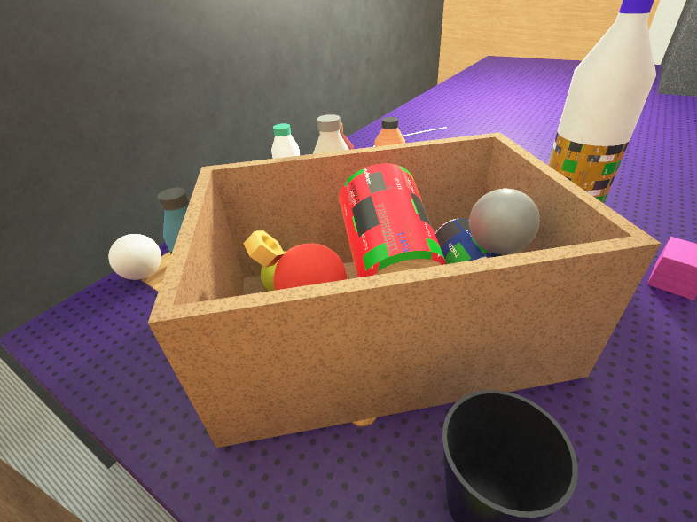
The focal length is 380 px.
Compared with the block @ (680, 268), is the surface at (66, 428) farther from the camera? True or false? true
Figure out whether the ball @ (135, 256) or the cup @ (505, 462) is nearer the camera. cup
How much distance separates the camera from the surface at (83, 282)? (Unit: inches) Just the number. 31.2
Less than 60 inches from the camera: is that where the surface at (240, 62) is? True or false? true
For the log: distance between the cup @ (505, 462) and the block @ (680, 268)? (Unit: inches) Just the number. 14.0
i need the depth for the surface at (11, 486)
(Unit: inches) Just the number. 18.4
